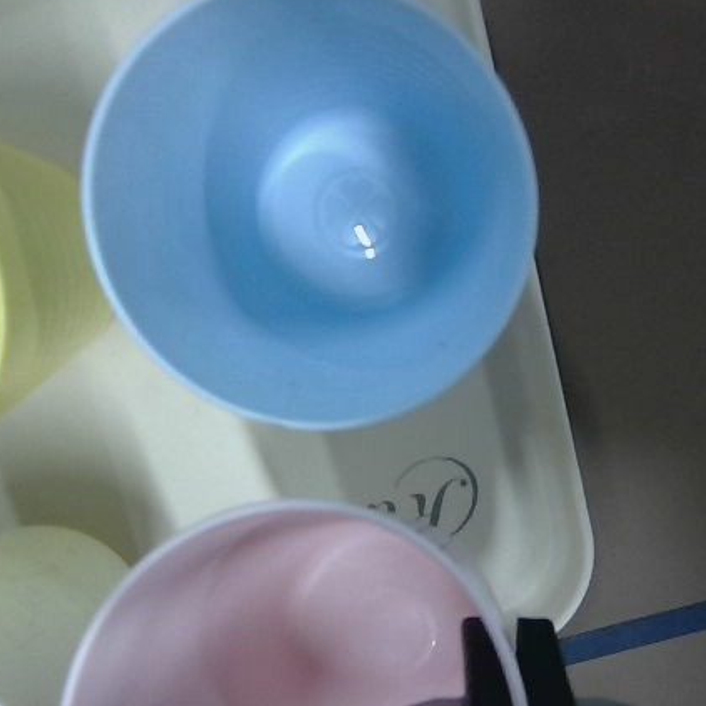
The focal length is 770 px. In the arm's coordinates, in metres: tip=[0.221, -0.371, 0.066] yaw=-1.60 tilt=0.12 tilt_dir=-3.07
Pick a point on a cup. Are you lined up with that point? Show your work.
Cup: pixel (5, 301)
Going straight down, the gripper lands at: (485, 526)
Offset right in the image ≈ -0.095 m
Offset up in the image ≈ 0.076 m
Image right, in the arm's axes = (cos(yaw), sin(yaw)) = (cos(-1.60), sin(-1.60)) = (-0.029, -1.000)
Image up, in the arm's axes = (-sin(yaw), cos(yaw)) = (1.000, -0.029)
Move = offset right * image right + offset up * image up = -0.095 * (-0.029, -1.000) + 0.076 * (1.000, -0.029) = (0.079, 0.093) m
Target = tip + move = (0.221, -0.371) + (0.079, 0.093) = (0.300, -0.278) m
Length of the move = sqrt(0.079^2 + 0.093^2) = 0.122 m
Lined up (within 0.02 m)? 0.122 >= 0.02, so no
